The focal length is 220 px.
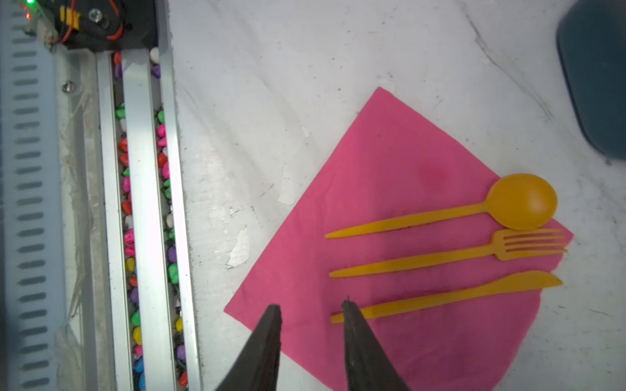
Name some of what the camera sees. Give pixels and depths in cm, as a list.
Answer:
- marbled bench (271, 101): 18.1 cm
- paper napkin (390, 162): 17.9 cm
- knife (450, 295): 17.0 cm

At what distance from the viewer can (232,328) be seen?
0.532 feet

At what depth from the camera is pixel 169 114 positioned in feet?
0.579

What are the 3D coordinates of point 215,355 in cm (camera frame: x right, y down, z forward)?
(-6.8, 11.3, 16.0)

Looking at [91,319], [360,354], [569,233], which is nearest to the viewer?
[360,354]

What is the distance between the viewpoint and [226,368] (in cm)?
15.9

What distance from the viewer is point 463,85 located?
0.632 ft

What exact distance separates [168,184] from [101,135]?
62 millimetres

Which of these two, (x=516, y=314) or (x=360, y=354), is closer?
(x=360, y=354)

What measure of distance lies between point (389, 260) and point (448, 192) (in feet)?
0.236

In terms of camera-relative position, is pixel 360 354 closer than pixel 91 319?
Yes

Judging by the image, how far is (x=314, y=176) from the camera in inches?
6.96

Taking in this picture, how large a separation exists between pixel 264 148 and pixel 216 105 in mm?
50

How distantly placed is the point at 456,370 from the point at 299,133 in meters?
0.209

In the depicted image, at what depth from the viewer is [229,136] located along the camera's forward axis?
0.176 meters

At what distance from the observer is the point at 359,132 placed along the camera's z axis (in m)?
0.179

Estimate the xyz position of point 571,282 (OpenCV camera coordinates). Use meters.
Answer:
(0.216, 0.072, 0.182)

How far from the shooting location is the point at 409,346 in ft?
0.544
